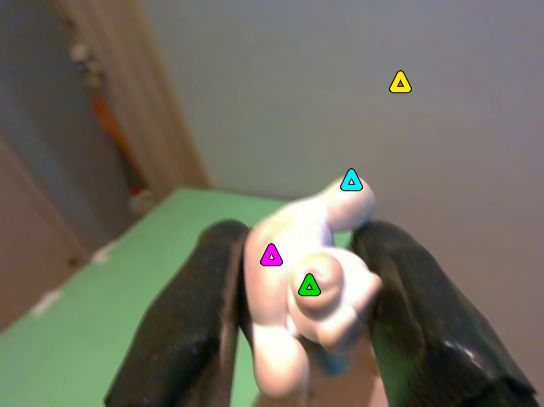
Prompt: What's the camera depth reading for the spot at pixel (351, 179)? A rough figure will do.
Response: 9 cm

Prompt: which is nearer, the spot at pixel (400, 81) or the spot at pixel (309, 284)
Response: the spot at pixel (309, 284)

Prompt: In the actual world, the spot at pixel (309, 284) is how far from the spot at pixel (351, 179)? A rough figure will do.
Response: 4 cm

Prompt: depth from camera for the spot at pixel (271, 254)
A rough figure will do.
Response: 8 cm

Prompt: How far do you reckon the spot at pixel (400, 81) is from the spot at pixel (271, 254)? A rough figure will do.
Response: 42 cm

